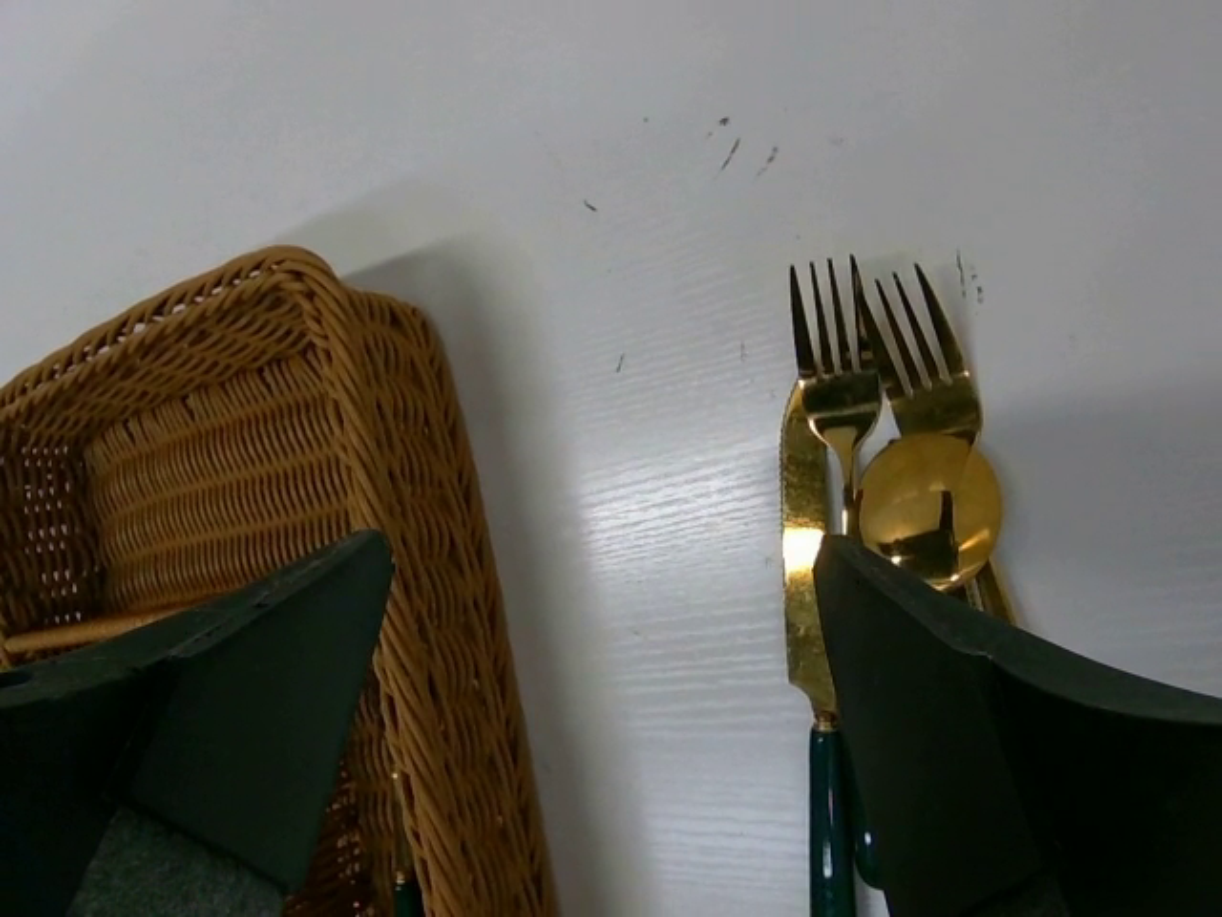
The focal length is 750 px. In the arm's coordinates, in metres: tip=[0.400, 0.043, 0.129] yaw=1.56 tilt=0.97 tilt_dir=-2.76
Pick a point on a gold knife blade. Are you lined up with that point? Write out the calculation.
Gold knife blade: pixel (804, 457)
Where the gripper would land if lowered vertically: (777, 512)
Error right in the picture: about 0.009 m
Error up in the picture: about 0.018 m
Picture right, in the arm's axes = (cos(yaw), sin(yaw)) = (cos(1.56), sin(1.56)) = (0.011, 1.000)
Picture up, in the arm's axes = (-sin(yaw), cos(yaw)) = (-1.000, 0.011)
Move = error right * picture right + error up * picture up = 0.009 * (0.011, 1.000) + 0.018 * (-1.000, 0.011) = (-0.018, 0.009) m
New position = tip + move = (0.400, 0.043) + (-0.018, 0.009) = (0.382, 0.052) m
Distance to move = sqrt((-0.018)^2 + 0.009^2) = 0.02012 m
Lined up (within 0.02 m)? 0.02012 >= 0.02, so no
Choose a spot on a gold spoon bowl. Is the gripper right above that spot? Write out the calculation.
Gold spoon bowl: pixel (930, 495)
Where the gripper would land if lowered vertically: (777, 512)
Error right in the picture: about 0.047 m
Error up in the picture: about 0.008 m
Picture right, in the arm's axes = (cos(yaw), sin(yaw)) = (cos(1.56), sin(1.56)) = (0.011, 1.000)
Picture up, in the arm's axes = (-sin(yaw), cos(yaw)) = (-1.000, 0.011)
Move = error right * picture right + error up * picture up = 0.047 * (0.011, 1.000) + 0.008 * (-1.000, 0.011) = (-0.007, 0.047) m
New position = tip + move = (0.400, 0.043) + (-0.007, 0.047) = (0.393, 0.090) m
Distance to move = sqrt((-0.007)^2 + 0.047^2) = 0.048 m
Lined up (within 0.02 m)? 0.048 >= 0.02, so no
